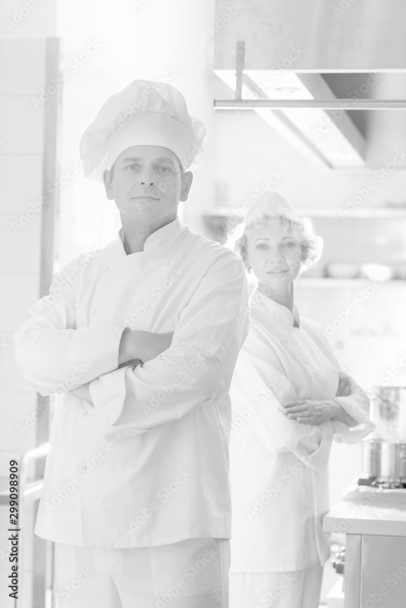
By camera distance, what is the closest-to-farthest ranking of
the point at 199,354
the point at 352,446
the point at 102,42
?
the point at 199,354 → the point at 102,42 → the point at 352,446

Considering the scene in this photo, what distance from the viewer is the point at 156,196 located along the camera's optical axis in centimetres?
304

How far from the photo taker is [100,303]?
10.1 feet

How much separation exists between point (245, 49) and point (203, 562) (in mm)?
1183

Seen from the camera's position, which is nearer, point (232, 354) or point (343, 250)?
point (232, 354)

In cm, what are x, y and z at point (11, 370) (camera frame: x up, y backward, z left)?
(-22, -471, 64)

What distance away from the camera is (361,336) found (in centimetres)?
935

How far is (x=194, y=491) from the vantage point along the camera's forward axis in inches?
109

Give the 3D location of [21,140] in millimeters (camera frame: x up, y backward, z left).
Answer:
(547, -4673, 605)

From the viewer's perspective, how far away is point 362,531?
313 cm

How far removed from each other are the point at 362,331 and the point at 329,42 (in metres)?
6.30

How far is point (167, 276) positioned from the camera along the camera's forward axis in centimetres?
305

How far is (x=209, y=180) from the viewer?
979 cm

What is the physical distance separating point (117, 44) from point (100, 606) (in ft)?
12.7

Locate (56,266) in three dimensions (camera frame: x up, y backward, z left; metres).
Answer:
(0.13, -4.75, 0.50)

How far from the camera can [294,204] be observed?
377 inches

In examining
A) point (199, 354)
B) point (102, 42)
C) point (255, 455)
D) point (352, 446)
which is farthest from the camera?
point (352, 446)

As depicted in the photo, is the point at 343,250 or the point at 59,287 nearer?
the point at 59,287

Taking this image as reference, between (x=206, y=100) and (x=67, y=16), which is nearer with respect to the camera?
(x=67, y=16)

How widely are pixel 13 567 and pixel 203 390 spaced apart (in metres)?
1.82

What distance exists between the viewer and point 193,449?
2811 millimetres

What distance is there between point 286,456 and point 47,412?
1.11 meters

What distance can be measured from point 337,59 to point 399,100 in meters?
0.25
